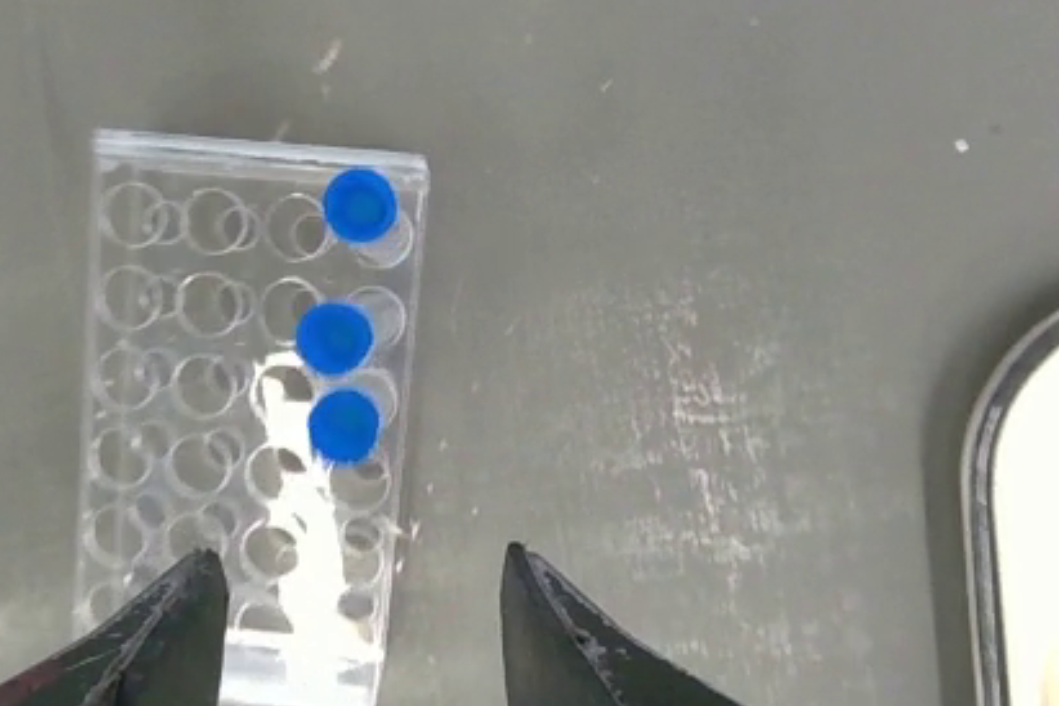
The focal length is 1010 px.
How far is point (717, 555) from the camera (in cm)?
26.7
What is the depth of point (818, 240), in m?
0.25
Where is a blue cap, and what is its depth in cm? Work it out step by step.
Pixel: (356, 207)
Endpoints: (359, 168), (359, 243)
Apparent size = 243 − 168 = 75 px
True size ≈ 1.3 cm
Distance from the camera = focal length × true size ÷ apparent size = 1010 × 1.3 ÷ 75 = 17.5 cm
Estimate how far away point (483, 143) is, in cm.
25.6
